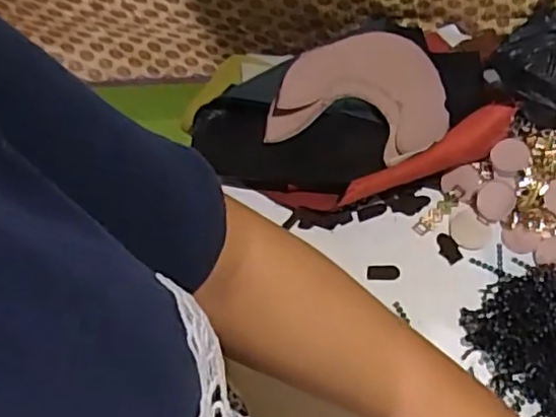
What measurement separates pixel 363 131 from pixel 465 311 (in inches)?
7.94

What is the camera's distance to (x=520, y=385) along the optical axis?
17.48 inches

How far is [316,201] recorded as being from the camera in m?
0.544

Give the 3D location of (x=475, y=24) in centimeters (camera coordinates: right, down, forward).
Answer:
(23.6, -21.9, 66.1)

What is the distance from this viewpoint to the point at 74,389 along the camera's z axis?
0.178 m

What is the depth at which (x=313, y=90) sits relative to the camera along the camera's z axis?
568mm

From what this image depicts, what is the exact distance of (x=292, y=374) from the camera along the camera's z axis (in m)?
0.340

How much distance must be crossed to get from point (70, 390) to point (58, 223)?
0.054m

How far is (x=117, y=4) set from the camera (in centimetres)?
66.6

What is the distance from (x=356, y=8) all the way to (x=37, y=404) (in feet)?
1.879

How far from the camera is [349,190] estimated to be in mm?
515

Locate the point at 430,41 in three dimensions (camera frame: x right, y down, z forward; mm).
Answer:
(175, -190, 635)

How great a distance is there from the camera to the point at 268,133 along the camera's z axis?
55.4 centimetres

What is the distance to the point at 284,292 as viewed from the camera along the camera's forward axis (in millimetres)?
320

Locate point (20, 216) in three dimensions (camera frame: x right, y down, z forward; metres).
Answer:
(-0.074, 0.001, 0.188)
